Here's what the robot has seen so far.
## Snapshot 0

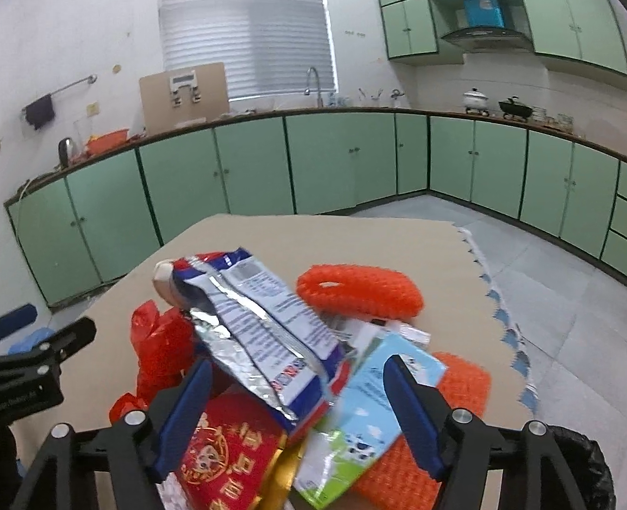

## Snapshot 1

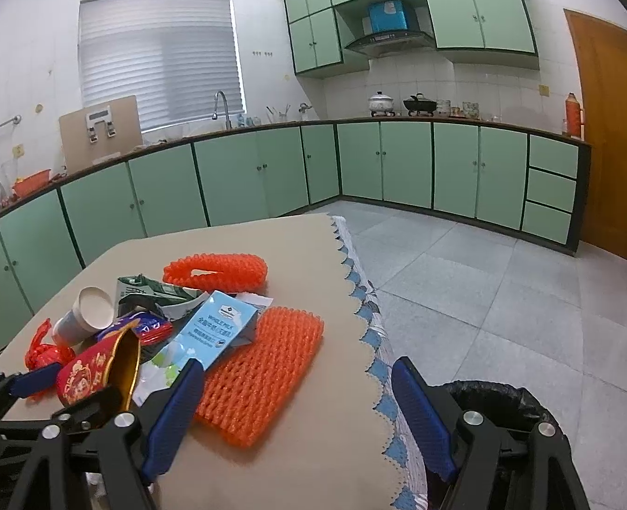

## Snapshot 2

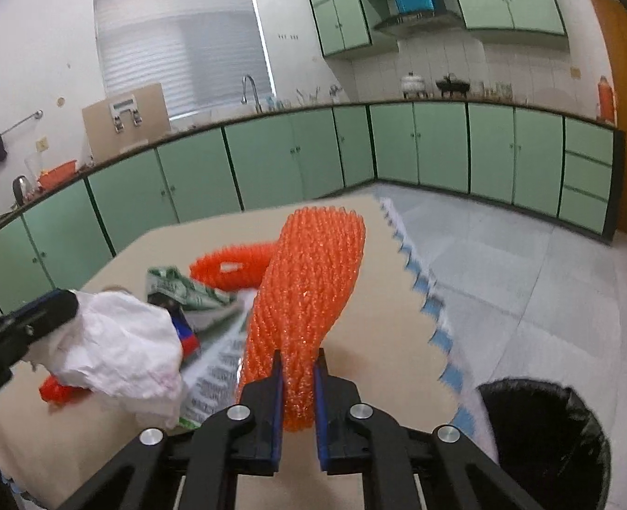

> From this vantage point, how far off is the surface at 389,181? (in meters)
2.508 m.
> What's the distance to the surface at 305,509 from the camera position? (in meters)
0.106 m.
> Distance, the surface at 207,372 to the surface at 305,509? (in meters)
0.117 m.
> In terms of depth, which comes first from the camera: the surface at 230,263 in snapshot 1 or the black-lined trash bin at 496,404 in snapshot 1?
The surface at 230,263 in snapshot 1.
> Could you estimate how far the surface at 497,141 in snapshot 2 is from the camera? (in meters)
1.559 m.
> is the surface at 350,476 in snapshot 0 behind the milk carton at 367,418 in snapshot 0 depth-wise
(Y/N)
N.
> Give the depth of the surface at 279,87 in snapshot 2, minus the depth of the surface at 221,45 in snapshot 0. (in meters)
0.634 m.
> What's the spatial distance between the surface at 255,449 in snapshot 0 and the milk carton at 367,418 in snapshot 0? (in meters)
0.070 m.
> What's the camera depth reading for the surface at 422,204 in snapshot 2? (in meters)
1.940 m.
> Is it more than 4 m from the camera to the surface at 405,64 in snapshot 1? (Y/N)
N.
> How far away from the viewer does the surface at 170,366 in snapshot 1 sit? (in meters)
0.180 m.
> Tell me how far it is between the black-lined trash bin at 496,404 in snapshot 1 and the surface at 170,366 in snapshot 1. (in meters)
0.487 m.
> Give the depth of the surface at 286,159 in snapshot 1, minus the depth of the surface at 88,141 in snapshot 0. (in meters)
1.071 m.
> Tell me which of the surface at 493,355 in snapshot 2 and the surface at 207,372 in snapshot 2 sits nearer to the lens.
The surface at 207,372 in snapshot 2.
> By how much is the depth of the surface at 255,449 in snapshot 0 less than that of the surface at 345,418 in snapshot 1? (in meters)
0.058 m.
